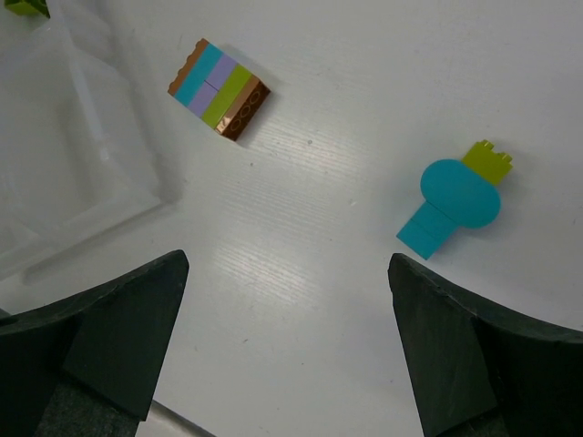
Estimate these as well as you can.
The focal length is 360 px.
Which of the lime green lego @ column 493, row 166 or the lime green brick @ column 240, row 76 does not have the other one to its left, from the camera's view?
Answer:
the lime green brick
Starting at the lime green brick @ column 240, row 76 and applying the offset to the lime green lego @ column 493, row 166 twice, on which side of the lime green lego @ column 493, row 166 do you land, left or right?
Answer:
right
